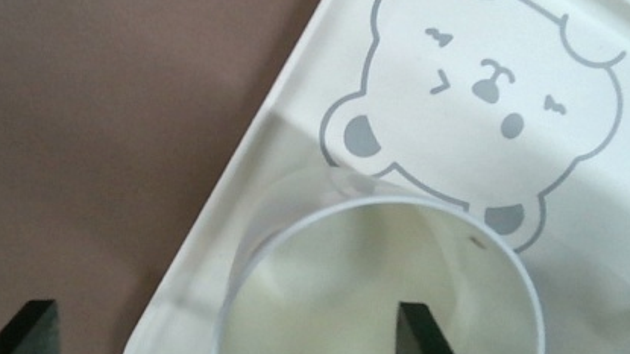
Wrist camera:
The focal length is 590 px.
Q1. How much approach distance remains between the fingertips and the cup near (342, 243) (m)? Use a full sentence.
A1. Only counting the approach direction, the cup near (342, 243) is forward of the fingertip plane by 0.045m.

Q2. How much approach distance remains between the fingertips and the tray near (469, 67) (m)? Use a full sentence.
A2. Only counting the approach direction, the tray near (469, 67) is forward of the fingertip plane by 0.047m.

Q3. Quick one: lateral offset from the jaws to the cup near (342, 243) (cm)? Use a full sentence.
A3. With respect to the gripper tips, the lateral displacement of the cup near (342, 243) is 3.8cm right.

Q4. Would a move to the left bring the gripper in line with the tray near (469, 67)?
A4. Nope

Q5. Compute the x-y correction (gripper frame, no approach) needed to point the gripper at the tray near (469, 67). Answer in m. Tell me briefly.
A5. Go 0.082m right and 0.074m up.

